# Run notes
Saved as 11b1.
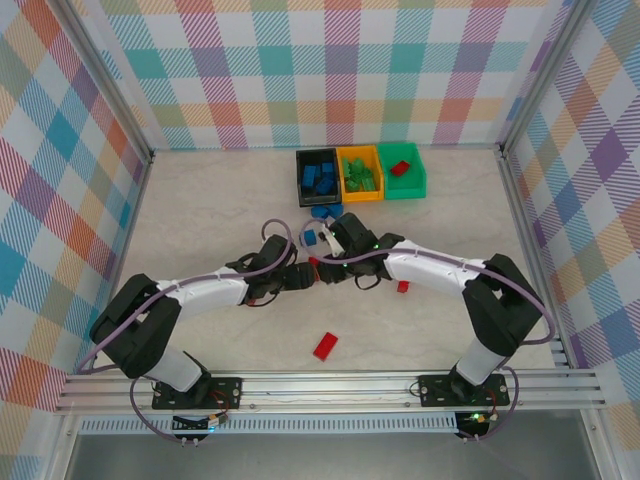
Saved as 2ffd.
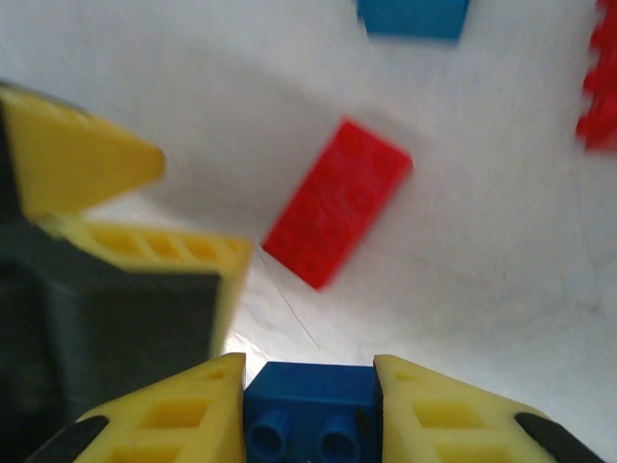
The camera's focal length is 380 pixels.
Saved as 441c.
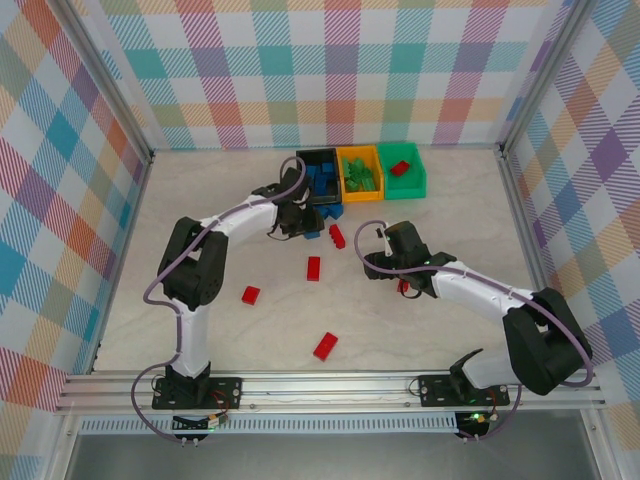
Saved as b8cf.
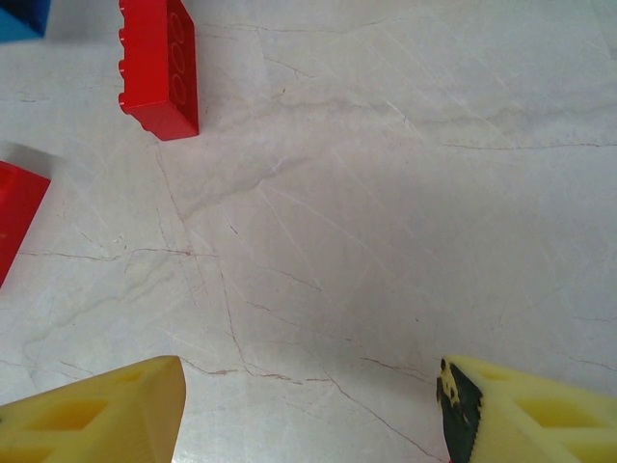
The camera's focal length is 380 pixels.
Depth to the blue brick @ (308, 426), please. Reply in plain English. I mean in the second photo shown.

The blue brick @ (308, 426) sits about 0.081 m away.

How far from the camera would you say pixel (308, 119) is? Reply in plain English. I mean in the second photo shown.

It's roughly 0.175 m from the lens.

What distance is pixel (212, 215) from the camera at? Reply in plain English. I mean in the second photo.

0.188 m from the camera.

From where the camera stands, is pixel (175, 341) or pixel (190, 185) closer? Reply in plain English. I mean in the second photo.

That would be pixel (175, 341).

